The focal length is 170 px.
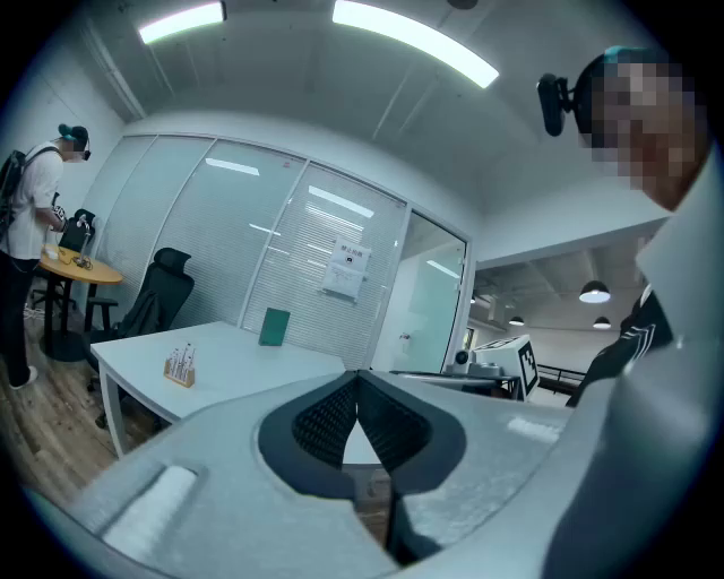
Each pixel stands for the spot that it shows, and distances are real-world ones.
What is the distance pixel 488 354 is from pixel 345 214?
1545 mm

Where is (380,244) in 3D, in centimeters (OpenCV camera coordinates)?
(20.4, -39.4, 156.0)

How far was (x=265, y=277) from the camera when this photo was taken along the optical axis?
4.136 feet

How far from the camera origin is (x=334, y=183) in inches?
58.59

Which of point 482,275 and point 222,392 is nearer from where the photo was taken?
point 222,392

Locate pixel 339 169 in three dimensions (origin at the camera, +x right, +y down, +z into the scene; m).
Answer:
(-0.183, -1.156, 1.476)

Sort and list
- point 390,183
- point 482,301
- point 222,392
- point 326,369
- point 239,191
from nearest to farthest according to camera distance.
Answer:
point 222,392 → point 326,369 → point 239,191 → point 390,183 → point 482,301

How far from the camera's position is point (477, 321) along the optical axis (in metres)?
4.006

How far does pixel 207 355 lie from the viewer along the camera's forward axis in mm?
592

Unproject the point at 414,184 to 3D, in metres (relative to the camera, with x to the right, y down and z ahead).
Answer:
(0.639, -1.172, 1.739)

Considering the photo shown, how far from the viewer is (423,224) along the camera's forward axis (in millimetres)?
1804

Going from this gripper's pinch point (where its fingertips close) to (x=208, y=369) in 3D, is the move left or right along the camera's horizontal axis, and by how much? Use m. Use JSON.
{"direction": "left", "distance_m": 0.601}

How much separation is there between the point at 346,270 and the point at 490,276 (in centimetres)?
363.3

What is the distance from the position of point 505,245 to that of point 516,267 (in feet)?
6.491

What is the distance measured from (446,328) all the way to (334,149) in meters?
2.302

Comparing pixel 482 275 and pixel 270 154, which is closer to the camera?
pixel 270 154

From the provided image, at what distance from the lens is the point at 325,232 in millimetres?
1427

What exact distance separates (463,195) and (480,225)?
0.482 m

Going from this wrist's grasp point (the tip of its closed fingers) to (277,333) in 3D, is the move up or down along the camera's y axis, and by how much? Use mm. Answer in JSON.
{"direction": "down", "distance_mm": 264}

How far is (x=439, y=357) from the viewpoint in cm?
172.6

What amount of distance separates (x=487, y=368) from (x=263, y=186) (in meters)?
1.835

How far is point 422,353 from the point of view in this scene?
5.554 feet

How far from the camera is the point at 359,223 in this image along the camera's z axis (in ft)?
4.986

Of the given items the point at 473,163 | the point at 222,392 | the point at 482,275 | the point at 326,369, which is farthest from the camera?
the point at 482,275

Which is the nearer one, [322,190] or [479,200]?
[322,190]

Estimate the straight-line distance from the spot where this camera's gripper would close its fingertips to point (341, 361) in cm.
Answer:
123.6

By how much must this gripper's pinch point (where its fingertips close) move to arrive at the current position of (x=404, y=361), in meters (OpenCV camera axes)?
(0.456, 0.705, 1.519)
